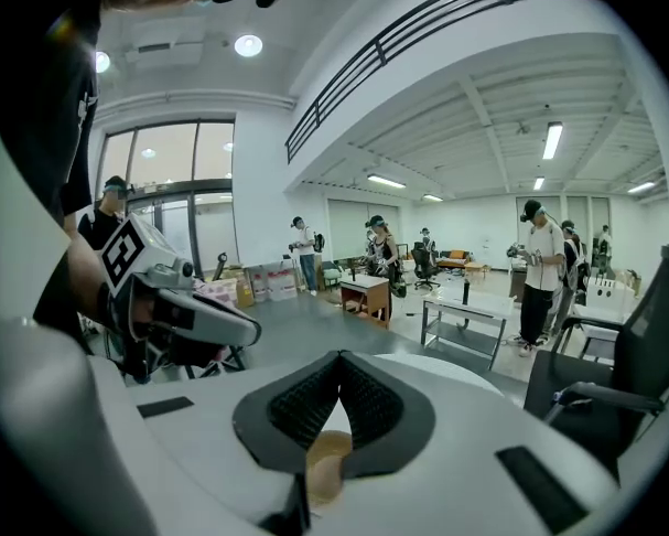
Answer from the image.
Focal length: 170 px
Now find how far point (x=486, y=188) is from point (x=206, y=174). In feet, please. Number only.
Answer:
24.7
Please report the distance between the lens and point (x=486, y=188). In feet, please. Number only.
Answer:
12.1
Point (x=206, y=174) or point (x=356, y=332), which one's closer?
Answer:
point (x=356, y=332)
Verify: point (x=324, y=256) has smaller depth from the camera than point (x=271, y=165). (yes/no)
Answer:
no
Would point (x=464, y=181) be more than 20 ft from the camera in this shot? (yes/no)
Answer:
no
